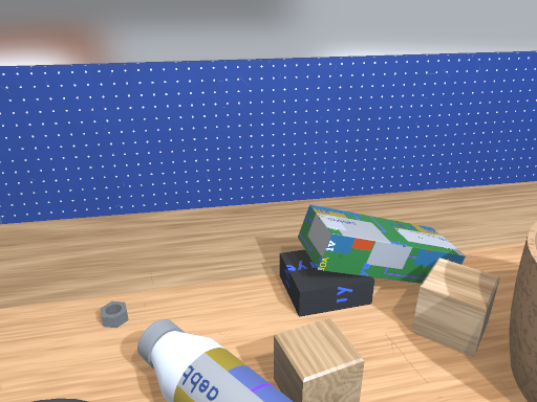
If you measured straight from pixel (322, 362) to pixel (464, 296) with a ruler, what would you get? 119 mm
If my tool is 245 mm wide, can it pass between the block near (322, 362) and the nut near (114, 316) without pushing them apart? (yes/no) no
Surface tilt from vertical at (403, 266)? 0 degrees
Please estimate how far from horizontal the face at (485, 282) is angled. 0 degrees
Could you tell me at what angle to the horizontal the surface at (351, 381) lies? 90 degrees
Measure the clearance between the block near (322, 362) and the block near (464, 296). 75 mm
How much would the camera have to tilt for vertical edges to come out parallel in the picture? 26 degrees
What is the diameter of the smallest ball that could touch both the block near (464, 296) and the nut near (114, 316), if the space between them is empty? 223 mm
